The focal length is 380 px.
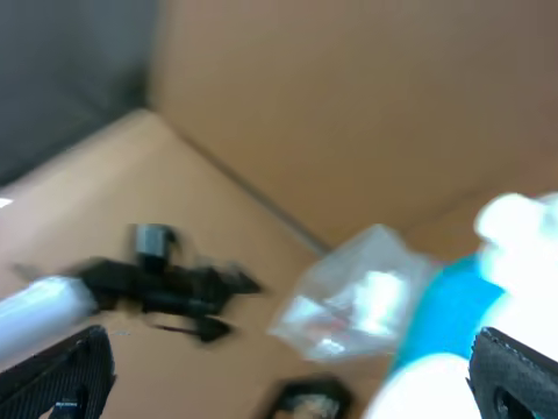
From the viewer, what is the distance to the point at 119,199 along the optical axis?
94.4 centimetres

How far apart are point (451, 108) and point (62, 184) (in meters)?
0.860

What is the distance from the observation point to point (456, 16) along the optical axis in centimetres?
50.9

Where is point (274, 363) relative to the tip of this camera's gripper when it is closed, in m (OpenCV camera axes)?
(-0.012, 0.350, 0.847)

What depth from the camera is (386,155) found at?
73.2 cm

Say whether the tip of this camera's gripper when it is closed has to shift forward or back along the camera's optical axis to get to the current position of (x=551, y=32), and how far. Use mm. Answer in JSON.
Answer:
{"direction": "forward", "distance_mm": 367}

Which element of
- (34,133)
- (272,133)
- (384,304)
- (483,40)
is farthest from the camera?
(34,133)

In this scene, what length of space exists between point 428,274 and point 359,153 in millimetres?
270

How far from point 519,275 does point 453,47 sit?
34.7cm

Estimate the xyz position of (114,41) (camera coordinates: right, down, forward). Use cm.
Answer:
(-96.5, -98.8, 223.1)

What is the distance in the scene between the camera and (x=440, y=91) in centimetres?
58.9

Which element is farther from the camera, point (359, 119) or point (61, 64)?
point (61, 64)

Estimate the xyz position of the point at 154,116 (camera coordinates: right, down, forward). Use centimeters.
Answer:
(-34.0, -25.3, 103.9)

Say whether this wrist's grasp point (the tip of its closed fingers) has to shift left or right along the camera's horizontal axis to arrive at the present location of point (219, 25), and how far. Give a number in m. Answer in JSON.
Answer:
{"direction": "left", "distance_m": 0.119}

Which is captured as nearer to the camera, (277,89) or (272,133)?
(277,89)

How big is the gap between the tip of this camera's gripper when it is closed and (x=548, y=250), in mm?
352

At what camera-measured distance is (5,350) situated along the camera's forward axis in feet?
1.340

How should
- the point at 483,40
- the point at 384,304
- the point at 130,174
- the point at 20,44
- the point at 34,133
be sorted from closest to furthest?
the point at 483,40 → the point at 384,304 → the point at 130,174 → the point at 20,44 → the point at 34,133

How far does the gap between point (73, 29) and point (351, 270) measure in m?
2.223

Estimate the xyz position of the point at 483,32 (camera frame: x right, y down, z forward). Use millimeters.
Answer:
(280, -243, 503)

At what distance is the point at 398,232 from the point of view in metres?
0.855

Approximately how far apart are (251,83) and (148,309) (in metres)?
0.504

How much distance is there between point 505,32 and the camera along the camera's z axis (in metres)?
0.489

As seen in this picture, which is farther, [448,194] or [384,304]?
[448,194]

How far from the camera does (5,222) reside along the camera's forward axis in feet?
2.790

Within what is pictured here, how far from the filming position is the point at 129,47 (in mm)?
2288

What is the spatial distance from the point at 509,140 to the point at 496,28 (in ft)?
0.575
